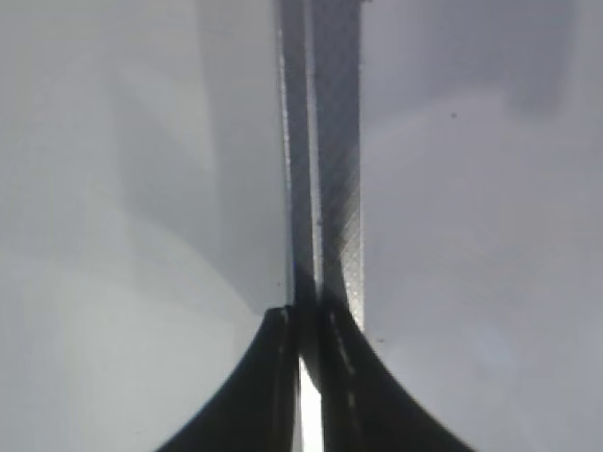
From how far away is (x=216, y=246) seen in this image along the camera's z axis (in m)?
0.118

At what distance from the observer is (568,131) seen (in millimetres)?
112

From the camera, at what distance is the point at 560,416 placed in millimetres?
143

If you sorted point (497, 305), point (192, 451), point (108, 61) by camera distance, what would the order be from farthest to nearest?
point (497, 305) > point (108, 61) > point (192, 451)

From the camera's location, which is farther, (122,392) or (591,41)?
(122,392)

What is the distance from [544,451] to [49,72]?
158 mm

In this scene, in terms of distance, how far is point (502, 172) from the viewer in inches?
4.55

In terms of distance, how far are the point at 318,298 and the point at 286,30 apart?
2.41 inches

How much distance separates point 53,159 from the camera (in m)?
0.110

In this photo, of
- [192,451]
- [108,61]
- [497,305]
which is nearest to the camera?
[192,451]

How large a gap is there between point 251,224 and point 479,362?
0.070 m

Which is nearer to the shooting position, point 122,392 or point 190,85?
point 190,85

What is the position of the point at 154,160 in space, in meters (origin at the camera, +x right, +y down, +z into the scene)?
(-0.032, -0.014, 0.111)

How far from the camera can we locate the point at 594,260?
0.414ft

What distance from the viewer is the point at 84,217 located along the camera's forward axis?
115mm

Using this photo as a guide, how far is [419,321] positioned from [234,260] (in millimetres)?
48

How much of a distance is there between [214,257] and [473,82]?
0.069 metres

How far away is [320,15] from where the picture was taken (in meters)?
0.102

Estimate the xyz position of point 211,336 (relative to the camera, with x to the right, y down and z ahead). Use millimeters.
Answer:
(-22, 27, 127)

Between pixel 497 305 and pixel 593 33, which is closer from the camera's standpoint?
pixel 593 33

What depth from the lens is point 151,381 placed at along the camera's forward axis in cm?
13.1

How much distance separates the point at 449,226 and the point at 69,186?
86 millimetres

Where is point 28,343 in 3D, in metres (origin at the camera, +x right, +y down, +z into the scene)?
(-0.066, 0.028, 0.125)
